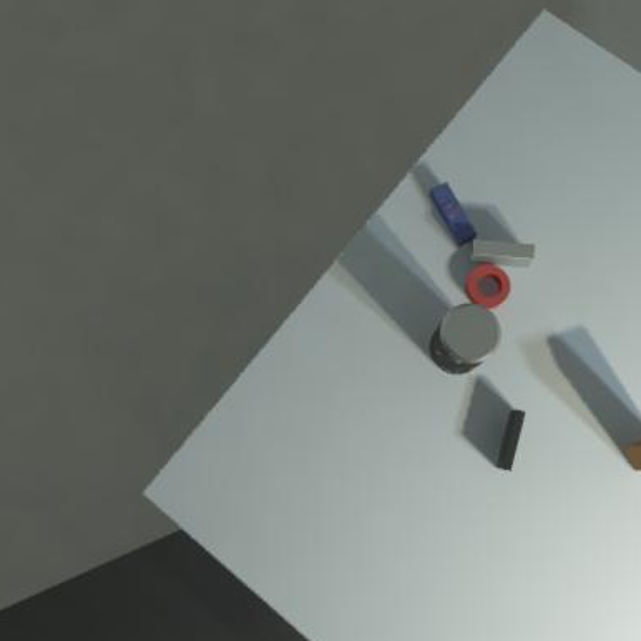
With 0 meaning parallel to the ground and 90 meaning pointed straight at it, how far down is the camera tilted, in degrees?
about 79°
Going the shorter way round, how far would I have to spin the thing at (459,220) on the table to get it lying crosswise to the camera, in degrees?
about 63°
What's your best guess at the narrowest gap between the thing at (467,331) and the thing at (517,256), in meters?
about 0.08 m
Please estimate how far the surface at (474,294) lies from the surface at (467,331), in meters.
about 0.12 m
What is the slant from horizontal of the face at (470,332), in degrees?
about 0°
